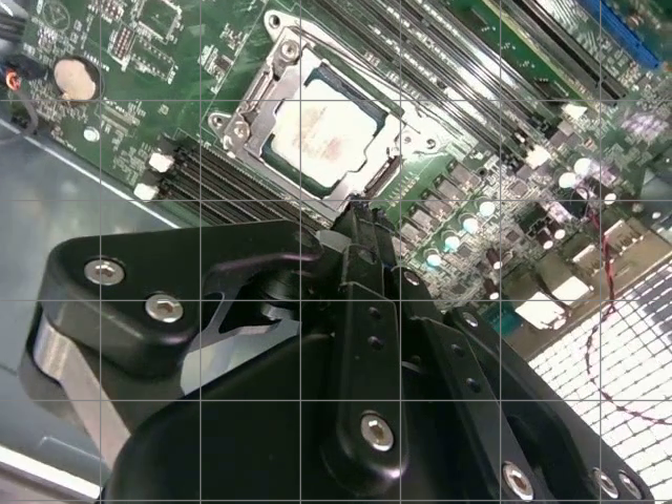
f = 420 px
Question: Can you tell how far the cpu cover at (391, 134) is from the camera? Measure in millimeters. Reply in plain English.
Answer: Estimated at 203 millimeters.

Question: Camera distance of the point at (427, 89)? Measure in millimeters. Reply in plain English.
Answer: About 197 millimeters from the camera.

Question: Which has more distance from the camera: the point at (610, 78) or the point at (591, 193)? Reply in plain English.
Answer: The farther one is the point at (591, 193).

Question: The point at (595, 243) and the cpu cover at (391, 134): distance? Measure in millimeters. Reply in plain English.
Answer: They're about 123 millimeters apart.

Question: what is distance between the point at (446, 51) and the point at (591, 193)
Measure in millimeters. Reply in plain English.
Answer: approx 108 millimeters

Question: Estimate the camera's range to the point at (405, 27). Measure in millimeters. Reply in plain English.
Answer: Looks like 184 millimeters.

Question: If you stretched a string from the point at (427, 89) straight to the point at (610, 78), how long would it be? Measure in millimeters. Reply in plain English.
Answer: I get 79 millimeters.

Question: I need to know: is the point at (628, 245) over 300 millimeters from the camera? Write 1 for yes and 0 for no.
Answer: 0

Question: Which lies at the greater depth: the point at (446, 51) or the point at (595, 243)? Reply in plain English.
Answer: My answer is the point at (595, 243).

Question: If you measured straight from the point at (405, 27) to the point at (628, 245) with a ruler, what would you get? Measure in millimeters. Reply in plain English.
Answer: About 159 millimeters apart.

